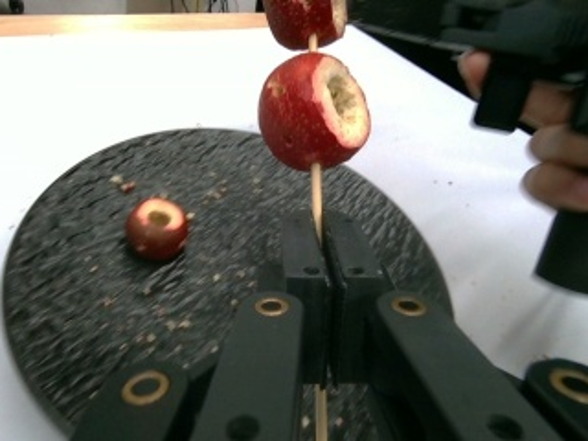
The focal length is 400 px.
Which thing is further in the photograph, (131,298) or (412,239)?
(412,239)

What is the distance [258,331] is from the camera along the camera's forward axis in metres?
0.06

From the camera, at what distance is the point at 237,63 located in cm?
39.4

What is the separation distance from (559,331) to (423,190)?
0.427 ft

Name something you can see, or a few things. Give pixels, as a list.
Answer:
- thin wooden skewer (315,195)

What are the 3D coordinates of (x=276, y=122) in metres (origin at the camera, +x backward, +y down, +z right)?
(-0.088, -0.022, -0.004)

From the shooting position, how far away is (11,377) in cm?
14.7

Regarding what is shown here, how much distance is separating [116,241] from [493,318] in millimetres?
214

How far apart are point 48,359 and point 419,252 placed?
18.7cm

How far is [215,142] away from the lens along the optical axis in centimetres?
25.7

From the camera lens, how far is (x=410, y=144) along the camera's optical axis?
36.8 centimetres

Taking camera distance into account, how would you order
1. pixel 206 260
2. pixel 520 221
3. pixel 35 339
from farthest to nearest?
pixel 520 221 → pixel 206 260 → pixel 35 339

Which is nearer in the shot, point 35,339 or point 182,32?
point 35,339

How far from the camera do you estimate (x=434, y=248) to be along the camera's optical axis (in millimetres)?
271

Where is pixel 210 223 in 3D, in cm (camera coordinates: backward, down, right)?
(-21.9, 0.1, -4.6)

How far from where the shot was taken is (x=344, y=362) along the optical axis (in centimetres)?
7.7

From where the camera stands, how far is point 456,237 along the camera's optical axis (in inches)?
11.25

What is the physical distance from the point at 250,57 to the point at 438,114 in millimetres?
207
